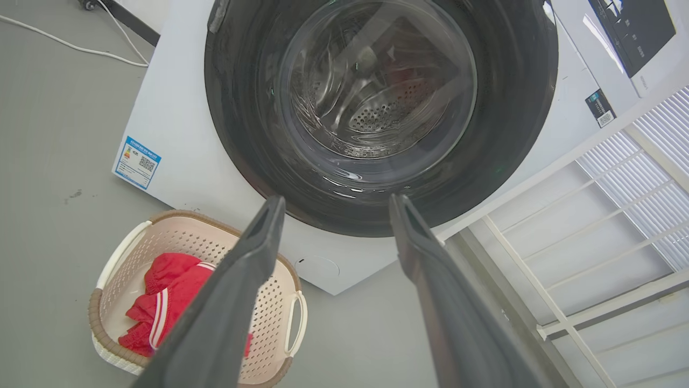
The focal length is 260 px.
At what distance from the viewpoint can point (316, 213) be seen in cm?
49.8

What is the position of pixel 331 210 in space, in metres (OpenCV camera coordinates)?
(-0.020, 0.045, 0.495)

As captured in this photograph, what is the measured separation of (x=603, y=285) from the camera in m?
1.548

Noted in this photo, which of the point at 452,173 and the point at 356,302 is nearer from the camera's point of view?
the point at 452,173

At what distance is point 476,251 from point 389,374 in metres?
1.299

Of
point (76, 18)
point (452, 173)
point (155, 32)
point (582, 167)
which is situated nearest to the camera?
point (452, 173)

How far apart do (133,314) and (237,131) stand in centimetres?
33.5

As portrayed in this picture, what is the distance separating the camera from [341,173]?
50.5 centimetres

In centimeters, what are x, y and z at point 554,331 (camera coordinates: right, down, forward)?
(144.2, 98.0, 171.0)

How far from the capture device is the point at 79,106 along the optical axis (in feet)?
1.985

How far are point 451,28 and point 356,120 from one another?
0.198 metres

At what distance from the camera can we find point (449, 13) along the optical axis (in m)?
0.330

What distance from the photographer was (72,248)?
1.440 feet

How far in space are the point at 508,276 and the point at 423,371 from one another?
1390mm

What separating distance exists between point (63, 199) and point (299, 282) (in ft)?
1.547

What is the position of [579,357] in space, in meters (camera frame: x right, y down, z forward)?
(1.587, 1.135, 1.648)

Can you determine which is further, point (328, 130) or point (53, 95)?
point (53, 95)

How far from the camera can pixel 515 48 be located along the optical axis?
0.326 m

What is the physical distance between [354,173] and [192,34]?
33.9cm

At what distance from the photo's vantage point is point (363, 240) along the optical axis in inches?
23.35

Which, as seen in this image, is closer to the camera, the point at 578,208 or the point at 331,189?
the point at 331,189

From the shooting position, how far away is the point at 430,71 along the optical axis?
39.9 centimetres

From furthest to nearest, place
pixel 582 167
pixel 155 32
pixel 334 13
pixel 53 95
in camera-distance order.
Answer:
pixel 582 167, pixel 155 32, pixel 53 95, pixel 334 13
